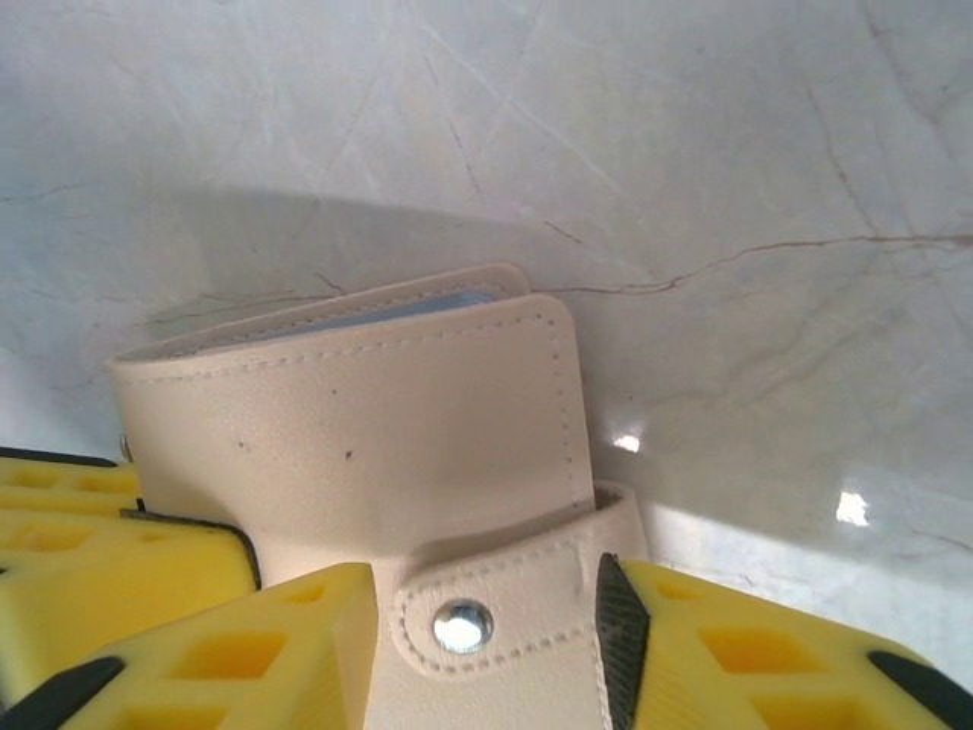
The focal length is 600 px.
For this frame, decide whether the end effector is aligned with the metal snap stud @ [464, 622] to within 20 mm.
Yep
